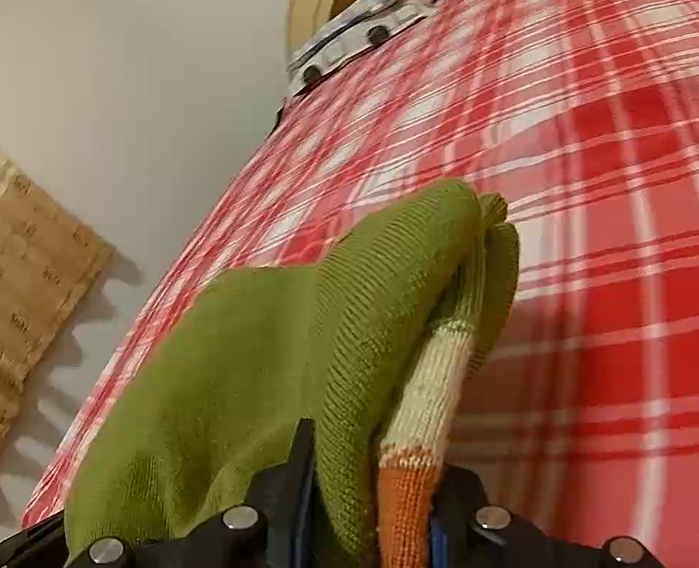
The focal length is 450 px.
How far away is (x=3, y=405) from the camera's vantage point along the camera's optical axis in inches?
44.62

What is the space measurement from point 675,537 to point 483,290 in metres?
0.105

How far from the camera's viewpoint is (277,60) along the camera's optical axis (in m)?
1.796

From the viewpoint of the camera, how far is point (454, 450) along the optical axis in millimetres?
183

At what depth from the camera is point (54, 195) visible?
1.494 metres

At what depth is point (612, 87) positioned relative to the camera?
29.1 centimetres

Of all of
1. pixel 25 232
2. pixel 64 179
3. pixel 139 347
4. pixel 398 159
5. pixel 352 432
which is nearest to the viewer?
pixel 352 432

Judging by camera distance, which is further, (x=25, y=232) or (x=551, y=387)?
(x=25, y=232)

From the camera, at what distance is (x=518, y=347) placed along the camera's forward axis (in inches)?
7.81

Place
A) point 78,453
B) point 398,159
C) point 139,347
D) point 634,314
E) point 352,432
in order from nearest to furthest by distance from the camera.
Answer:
1. point 352,432
2. point 634,314
3. point 398,159
4. point 78,453
5. point 139,347

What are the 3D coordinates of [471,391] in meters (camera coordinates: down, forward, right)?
(0.050, 0.200, 0.057)

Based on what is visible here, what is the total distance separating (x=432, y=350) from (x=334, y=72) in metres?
1.409

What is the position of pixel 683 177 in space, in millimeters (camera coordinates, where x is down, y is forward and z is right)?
(-63, 190, 183)

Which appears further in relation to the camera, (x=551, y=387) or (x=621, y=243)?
(x=621, y=243)

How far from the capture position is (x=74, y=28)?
161.6 centimetres

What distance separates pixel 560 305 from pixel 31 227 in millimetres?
1768

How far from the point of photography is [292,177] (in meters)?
0.747

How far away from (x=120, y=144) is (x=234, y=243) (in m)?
1.470

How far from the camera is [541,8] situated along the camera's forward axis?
0.538m

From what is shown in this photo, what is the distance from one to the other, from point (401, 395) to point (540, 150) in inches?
10.35

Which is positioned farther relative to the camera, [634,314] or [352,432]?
[634,314]

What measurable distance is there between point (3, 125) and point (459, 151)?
1.902m

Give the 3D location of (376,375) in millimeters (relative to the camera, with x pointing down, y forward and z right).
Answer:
(20, 97, 6)
